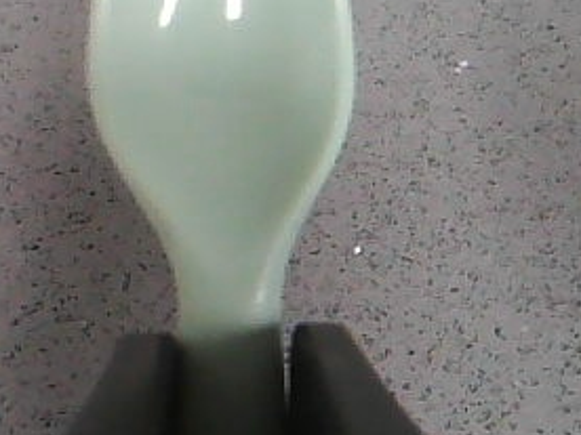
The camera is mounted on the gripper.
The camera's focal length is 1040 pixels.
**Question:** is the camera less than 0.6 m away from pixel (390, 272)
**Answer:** Yep

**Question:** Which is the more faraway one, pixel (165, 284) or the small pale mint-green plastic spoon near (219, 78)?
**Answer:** pixel (165, 284)

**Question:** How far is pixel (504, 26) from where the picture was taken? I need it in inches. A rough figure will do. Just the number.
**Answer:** 17

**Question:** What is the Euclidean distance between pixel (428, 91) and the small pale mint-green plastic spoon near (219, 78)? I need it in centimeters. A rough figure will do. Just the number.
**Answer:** 30

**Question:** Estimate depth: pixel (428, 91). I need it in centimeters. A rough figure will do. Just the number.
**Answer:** 43

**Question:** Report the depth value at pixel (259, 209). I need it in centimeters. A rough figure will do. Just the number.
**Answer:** 13

